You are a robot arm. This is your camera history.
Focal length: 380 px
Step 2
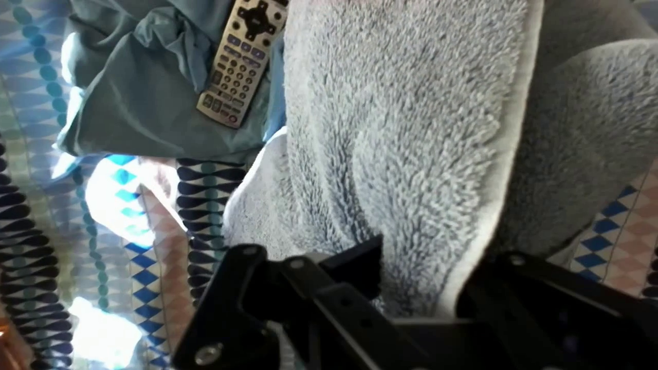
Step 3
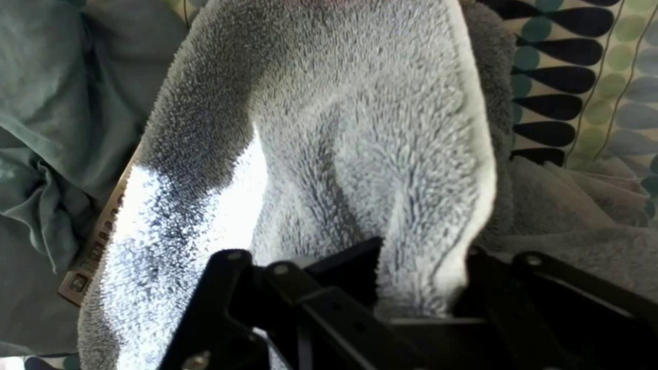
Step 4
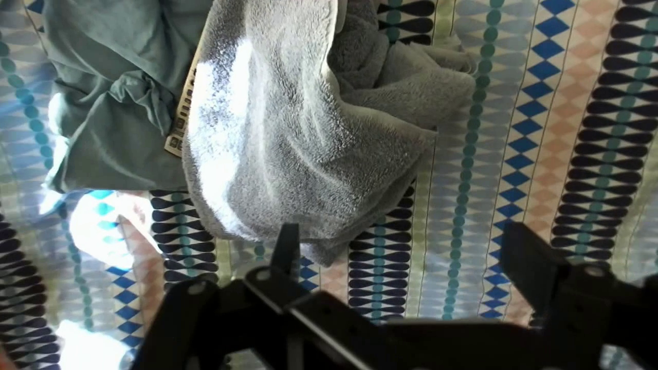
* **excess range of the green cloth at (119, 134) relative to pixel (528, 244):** 0.351 m
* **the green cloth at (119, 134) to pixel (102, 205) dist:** 0.143 m
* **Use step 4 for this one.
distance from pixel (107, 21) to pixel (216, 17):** 0.150 m
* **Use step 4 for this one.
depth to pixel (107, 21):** 0.438 m
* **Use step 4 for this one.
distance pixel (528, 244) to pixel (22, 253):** 0.711 m
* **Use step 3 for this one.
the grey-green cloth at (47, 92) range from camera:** 0.223 m
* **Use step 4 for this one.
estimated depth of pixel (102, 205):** 0.568 m
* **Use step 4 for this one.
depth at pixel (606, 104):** 0.485 m
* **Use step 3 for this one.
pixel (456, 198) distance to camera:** 0.121 m
